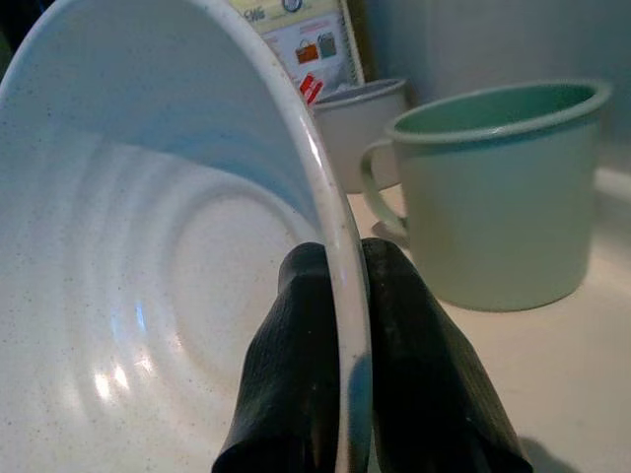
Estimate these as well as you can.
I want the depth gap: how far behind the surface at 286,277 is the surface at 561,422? 4.9 centimeters
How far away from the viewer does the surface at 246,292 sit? 13.3 centimeters
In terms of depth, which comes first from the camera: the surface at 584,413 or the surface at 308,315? The surface at 308,315
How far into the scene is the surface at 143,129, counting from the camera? 13.8 centimeters
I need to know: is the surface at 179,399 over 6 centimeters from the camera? Yes
